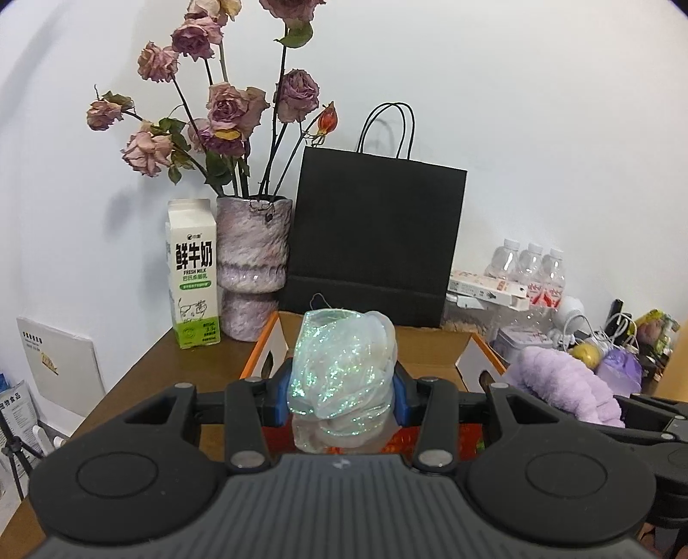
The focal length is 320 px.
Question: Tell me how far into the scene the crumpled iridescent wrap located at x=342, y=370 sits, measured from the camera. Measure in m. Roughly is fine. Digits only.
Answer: 0.12

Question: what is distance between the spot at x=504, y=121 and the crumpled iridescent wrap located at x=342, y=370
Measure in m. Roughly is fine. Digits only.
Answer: 0.62

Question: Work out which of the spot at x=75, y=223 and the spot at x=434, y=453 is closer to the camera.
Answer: spot at x=434, y=453

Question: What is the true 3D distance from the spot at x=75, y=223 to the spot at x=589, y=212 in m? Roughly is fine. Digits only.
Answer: 1.22

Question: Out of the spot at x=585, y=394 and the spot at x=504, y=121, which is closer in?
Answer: spot at x=585, y=394

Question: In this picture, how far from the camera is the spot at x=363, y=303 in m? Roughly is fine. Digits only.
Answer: 0.50

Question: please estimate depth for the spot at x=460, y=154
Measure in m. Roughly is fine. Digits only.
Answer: 0.54

